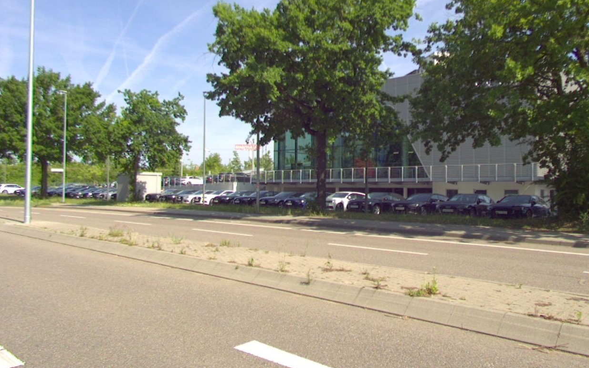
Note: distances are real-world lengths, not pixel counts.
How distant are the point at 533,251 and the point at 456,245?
1.98 m

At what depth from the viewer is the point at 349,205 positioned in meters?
26.4

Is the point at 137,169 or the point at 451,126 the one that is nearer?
the point at 451,126

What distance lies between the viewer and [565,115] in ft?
50.1

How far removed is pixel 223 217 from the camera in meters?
24.7

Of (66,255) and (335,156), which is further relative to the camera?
(335,156)

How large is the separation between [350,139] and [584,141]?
1191 cm

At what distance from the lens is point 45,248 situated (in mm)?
11246

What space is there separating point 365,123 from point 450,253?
41.0 ft

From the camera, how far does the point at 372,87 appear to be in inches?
896

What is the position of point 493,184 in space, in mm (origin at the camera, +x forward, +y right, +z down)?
(36419, 15691, 48)

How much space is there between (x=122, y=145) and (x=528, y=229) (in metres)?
29.2

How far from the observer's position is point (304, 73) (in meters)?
22.3

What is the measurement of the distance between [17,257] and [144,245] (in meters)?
2.49

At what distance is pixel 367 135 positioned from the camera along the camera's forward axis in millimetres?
21498

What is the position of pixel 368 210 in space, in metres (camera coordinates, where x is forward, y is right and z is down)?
(25.44, 4.02, 1.36)

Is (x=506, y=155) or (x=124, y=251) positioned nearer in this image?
(x=124, y=251)

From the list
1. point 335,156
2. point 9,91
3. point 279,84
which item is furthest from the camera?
point 9,91

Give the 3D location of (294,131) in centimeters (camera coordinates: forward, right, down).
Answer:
(2397, 6, -256)

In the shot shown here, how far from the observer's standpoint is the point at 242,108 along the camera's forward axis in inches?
939

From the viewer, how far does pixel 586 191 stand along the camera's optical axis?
50.8 feet

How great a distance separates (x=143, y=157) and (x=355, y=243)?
30313mm

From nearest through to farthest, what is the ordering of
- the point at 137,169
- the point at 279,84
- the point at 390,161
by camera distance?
the point at 279,84, the point at 137,169, the point at 390,161
